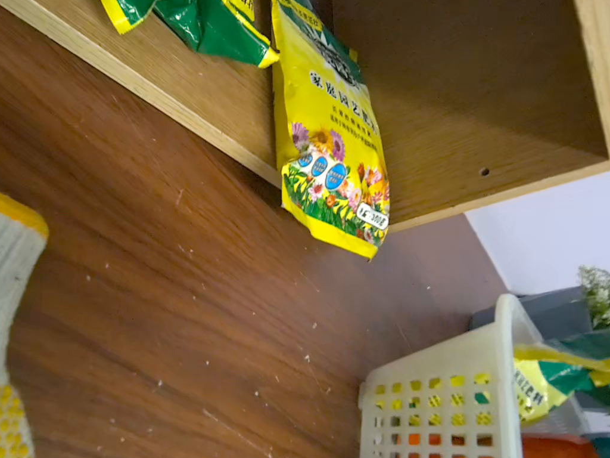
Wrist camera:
<question>Estimate the distance from the camera to point (236, 175). I need it in centimetres. Leave out the unit.</question>
<answer>24.6</answer>
<question>Quick one: point (205, 51) or point (307, 5), which is farther out from the camera?</question>
<answer>point (307, 5)</answer>
<question>How far does the camera sit from point (551, 229) in centimetres? Leave out the unit.</question>
<answer>72.4</answer>
<question>Which object lies further away from the lens, point (366, 184) or point (604, 5)?</question>
<answer>point (366, 184)</answer>
<question>What's the depth of point (106, 258) in this frame in centimetres? Leave out the unit.</question>
<answer>16.1</answer>
<question>What's the spatial distance between point (205, 51) and point (551, 229) in centimetres? Leave out the unit.</question>
<answer>67.2</answer>
